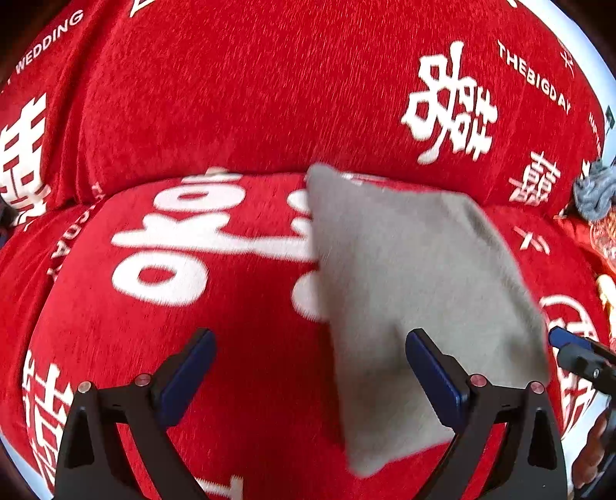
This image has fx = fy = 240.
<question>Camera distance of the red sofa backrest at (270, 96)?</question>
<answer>I'd estimate 22.2cm.</answer>
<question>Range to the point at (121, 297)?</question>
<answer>It's roughly 17.8cm from the lens.</answer>
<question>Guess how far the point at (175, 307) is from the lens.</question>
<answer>Looks like 18.1cm.</answer>
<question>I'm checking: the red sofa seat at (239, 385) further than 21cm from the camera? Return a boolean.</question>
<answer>False</answer>
